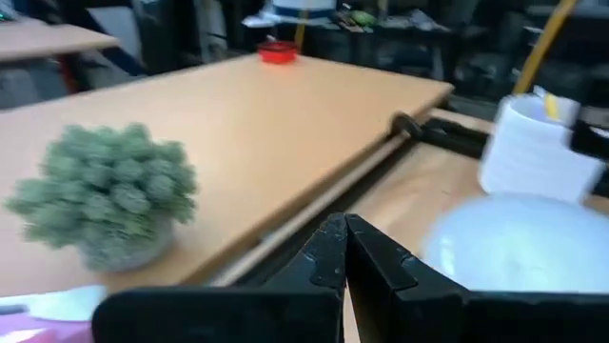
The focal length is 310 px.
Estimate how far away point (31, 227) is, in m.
0.245
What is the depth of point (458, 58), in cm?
209.4
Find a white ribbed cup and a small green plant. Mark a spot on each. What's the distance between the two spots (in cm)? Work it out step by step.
White ribbed cup: at (538, 151), depth: about 34.7 cm
Small green plant: at (109, 195), depth: about 25.3 cm
Gap across the image: about 42.8 cm
Depth gap = 34.7 - 25.3 = 9.4 cm
Distance = sqrt(gap across the image^2 + depth gap^2) = sqrt(42.8^2 + 9.4^2) = 43.8 cm
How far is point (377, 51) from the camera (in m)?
2.125
